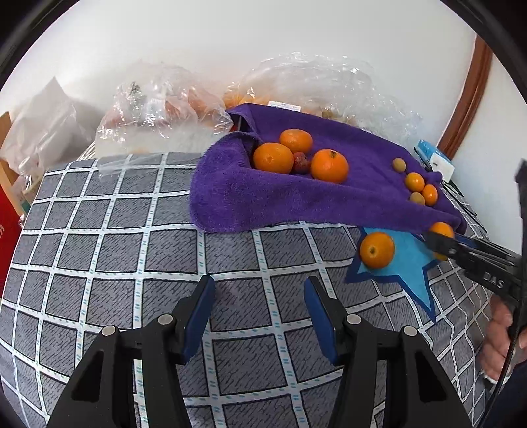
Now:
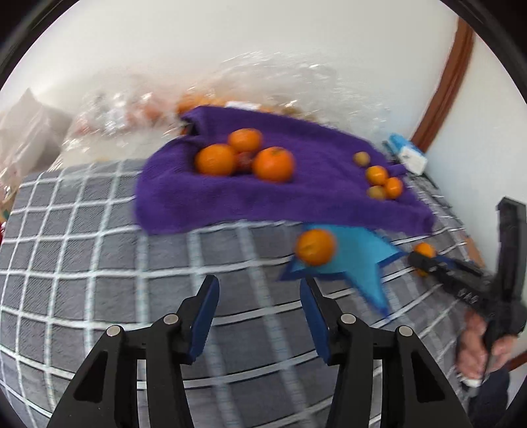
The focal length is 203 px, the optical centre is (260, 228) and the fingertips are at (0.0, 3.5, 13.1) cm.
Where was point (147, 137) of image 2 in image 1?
[191, 132]
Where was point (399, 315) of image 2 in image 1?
[441, 317]
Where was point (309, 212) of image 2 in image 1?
[362, 216]
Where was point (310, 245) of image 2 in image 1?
[372, 248]
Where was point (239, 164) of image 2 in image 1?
[295, 164]
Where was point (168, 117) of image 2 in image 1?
[215, 112]
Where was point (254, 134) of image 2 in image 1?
[305, 135]
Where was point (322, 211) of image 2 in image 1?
[377, 215]
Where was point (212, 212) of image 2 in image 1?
[274, 212]
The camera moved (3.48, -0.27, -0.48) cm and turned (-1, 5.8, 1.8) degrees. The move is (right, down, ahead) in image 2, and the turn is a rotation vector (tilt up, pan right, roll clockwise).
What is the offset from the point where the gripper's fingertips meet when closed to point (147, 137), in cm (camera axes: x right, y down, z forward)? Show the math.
Match in image 1: (191, 132)
Lens distortion: too large to triangulate
Depth by eye ≈ 20.9 cm
Right of the camera ≈ -14.3 cm
Down from the camera ≈ -11.5 cm
Offset = (right, down, depth) - fingertips = (-14.3, -11.5, 20.9) - (0.0, 3.5, 13.1) = (-14.3, -15.0, 7.8) cm
If I closed now, would that point be between the fingertips? no
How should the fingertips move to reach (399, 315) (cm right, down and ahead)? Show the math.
Match in image 1: (441, 317)
Lens distortion: too large to triangulate
Depth by eye ≈ 14.5 cm
Right of the camera ≈ 13.0 cm
Down from the camera ≈ 8.2 cm
Offset = (right, down, depth) - fingertips = (13.0, 8.2, 14.5) - (0.0, 3.5, 13.1) = (13.0, 4.7, 1.4) cm
If I closed now, would that point be between the fingertips? no
